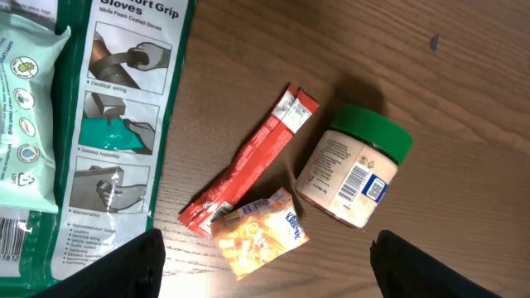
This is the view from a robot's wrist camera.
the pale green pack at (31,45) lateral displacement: 14 centimetres left
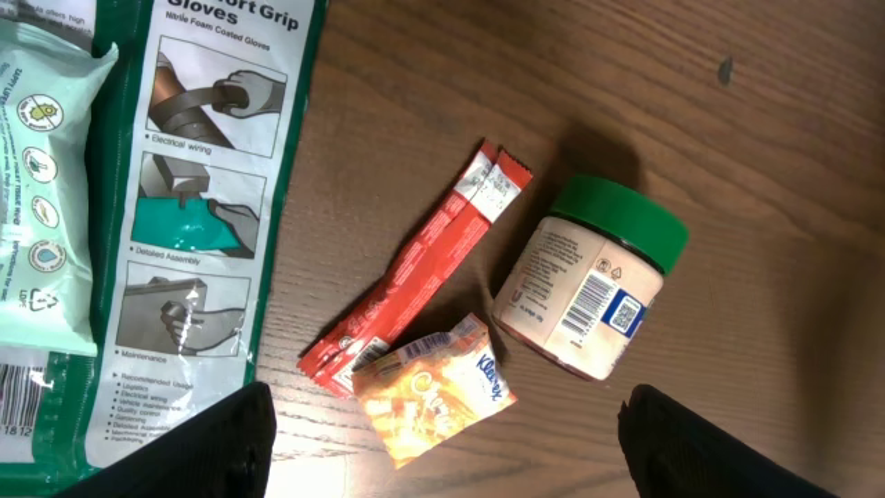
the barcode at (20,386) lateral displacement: 18 centimetres left
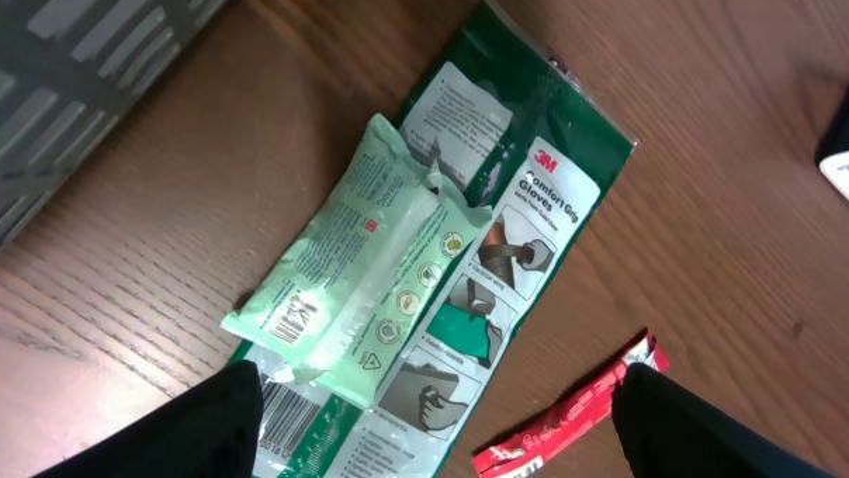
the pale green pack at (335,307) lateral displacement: 5 centimetres left
